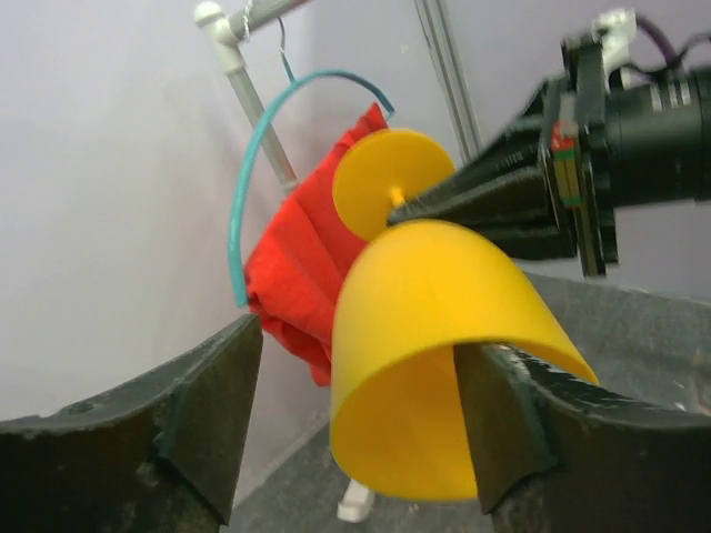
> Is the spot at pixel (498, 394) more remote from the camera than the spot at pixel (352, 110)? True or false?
False
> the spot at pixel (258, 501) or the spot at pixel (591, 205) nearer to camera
spot at pixel (591, 205)
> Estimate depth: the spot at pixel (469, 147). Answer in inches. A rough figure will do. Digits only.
31
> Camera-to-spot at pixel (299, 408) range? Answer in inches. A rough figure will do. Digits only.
26
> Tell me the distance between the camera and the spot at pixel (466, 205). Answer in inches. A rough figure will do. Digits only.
8
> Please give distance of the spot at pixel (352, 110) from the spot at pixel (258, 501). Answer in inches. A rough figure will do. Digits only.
23
